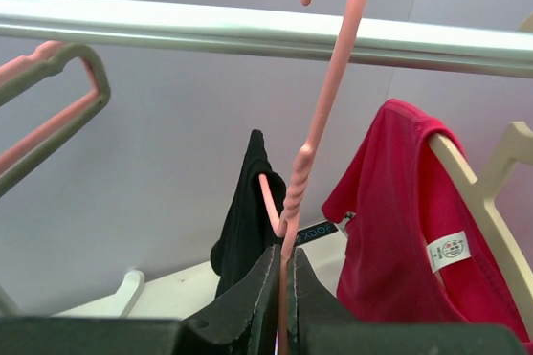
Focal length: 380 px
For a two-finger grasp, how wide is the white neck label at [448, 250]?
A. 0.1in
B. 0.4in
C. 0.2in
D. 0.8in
D.
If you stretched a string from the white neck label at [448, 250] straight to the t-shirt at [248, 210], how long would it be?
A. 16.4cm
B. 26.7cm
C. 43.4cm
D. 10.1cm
A.
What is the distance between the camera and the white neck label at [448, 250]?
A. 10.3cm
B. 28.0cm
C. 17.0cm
B.
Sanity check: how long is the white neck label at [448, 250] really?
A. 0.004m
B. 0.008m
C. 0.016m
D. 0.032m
D.
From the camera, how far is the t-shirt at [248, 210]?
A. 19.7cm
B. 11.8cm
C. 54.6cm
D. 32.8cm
A.
